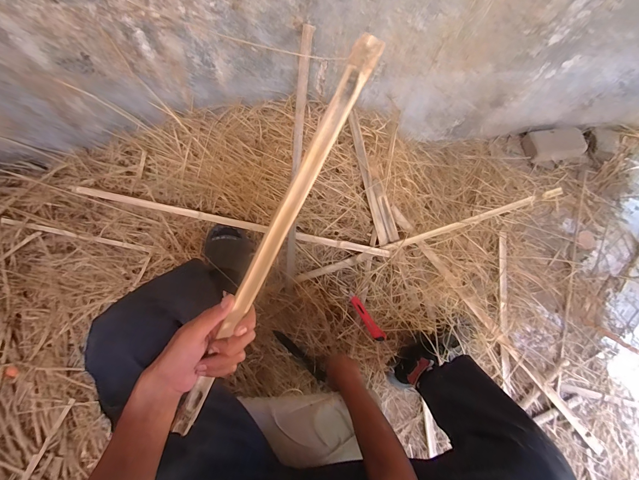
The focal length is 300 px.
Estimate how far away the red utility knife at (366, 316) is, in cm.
87.1
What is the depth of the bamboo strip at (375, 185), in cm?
89.1
